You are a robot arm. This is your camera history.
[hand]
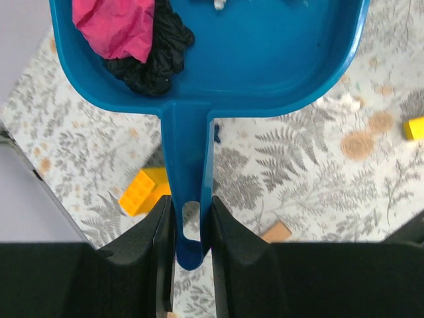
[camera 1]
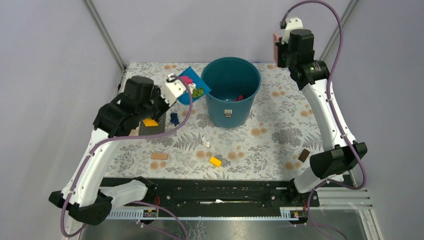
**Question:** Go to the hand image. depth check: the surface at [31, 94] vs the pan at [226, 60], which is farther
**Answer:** the surface at [31, 94]

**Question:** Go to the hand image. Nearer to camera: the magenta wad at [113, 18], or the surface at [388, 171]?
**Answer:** the magenta wad at [113, 18]

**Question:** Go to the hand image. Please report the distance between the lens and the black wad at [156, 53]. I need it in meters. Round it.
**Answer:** ~0.12 meters

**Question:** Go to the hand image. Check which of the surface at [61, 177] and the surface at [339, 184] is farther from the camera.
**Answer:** the surface at [61, 177]

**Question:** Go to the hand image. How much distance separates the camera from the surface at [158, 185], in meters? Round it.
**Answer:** ~0.40 meters

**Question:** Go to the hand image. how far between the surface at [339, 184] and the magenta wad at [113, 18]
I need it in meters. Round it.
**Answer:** ~0.38 meters

